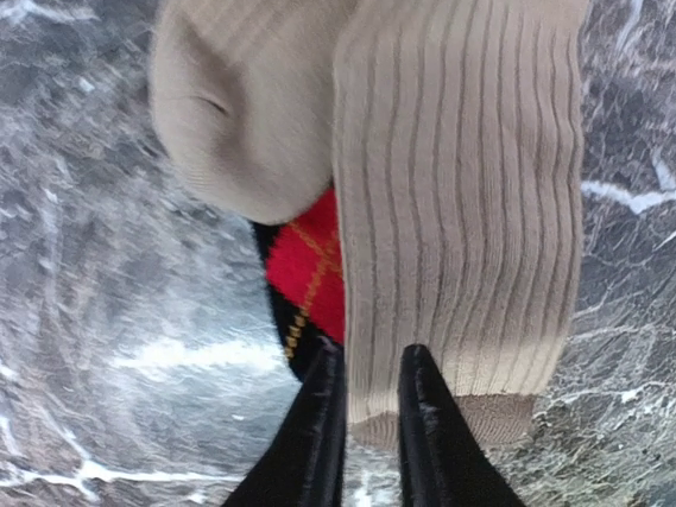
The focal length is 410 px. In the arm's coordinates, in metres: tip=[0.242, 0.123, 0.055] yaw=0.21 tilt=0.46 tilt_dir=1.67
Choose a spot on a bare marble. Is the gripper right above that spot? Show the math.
Bare marble: pixel (149, 387)
Spot straight below the gripper: (369, 326)
Offset right in the image ≈ -0.087 m
Offset up in the image ≈ -0.044 m
Image right, in the arm's axes = (cos(yaw), sin(yaw)) = (cos(0.21), sin(0.21)) = (0.978, 0.208)
Image up, in the arm's axes = (-sin(yaw), cos(yaw)) = (-0.208, 0.978)
Move = offset right × image right + offset up × image up = -0.087 × (0.978, 0.208) + (-0.044) × (-0.208, 0.978) = (-0.076, -0.061) m
New position = tip + move = (0.242, 0.123) + (-0.076, -0.061) = (0.166, 0.062) m
Distance to move = √((-0.076)² + (-0.061)²) = 0.097 m
Lined up (within 0.02 m)? 0.097 ≥ 0.02, so no
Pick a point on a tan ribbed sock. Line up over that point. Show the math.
Tan ribbed sock: pixel (457, 144)
Spot straight below the gripper: (369, 326)
Offset right in the image ≈ 0.024 m
Offset up in the image ≈ 0.046 m
Image right, in the arm's axes = (cos(yaw), sin(yaw)) = (cos(0.21), sin(0.21)) = (0.978, 0.208)
Image up, in the arm's axes = (-sin(yaw), cos(yaw)) = (-0.208, 0.978)
Move = offset right × image right + offset up × image up = 0.024 × (0.978, 0.208) + 0.046 × (-0.208, 0.978) = (0.014, 0.050) m
New position = tip + move = (0.242, 0.123) + (0.014, 0.050) = (0.256, 0.173) m
Distance to move = √(0.014² + 0.050²) = 0.052 m
Lined up before the move (within 0.02 m)? 0.052 ≥ 0.02, so no
